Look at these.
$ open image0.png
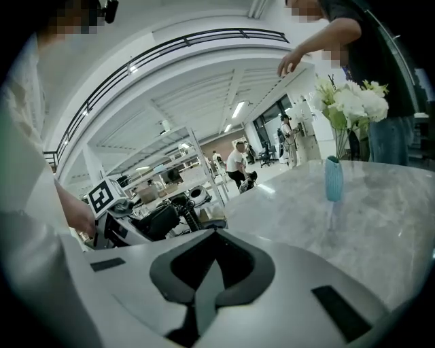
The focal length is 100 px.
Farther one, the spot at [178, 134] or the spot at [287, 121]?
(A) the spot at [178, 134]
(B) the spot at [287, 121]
(B)
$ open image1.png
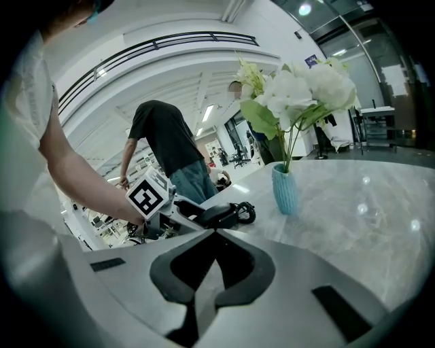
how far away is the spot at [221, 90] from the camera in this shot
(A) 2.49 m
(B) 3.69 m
(A)
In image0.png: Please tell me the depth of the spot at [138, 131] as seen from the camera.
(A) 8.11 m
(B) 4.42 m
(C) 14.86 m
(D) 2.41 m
(D)
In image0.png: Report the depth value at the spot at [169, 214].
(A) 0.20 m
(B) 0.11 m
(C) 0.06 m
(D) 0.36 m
(A)
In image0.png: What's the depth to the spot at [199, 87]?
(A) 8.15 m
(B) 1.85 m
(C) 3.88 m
(B)
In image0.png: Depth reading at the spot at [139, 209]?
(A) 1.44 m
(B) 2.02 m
(A)
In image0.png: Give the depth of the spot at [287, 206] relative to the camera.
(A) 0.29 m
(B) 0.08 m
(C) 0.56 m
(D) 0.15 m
(A)
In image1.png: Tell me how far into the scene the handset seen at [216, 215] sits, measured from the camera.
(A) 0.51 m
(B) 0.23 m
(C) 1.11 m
(B)
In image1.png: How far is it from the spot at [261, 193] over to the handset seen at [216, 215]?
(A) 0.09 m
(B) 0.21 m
(B)
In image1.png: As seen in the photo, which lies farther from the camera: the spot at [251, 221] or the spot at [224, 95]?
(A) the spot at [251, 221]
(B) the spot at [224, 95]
(B)
